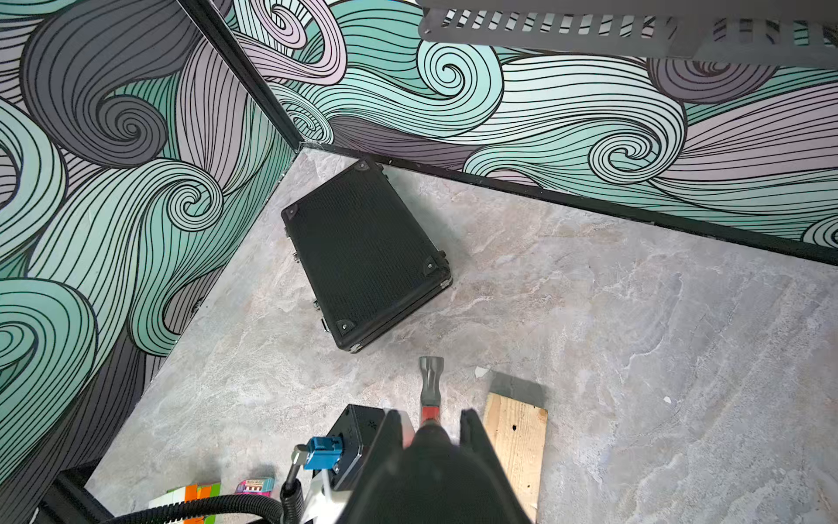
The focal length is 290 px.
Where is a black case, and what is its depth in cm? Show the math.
Location: (376, 268)
Opposite edges: (311, 286), (412, 215)
Size in pixels = sqrt((412 - 311)^2 + (286 - 215)^2) = 123 px
Physical size ≈ 20.4 cm
Distance = focal length * physical size / size in pixels = 290 * 20.4 / 123 = 48.1 cm
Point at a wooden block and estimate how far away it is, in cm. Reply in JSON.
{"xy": [513, 421], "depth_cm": 37.9}
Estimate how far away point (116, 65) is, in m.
0.457
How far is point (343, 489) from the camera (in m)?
0.190
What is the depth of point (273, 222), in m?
0.648
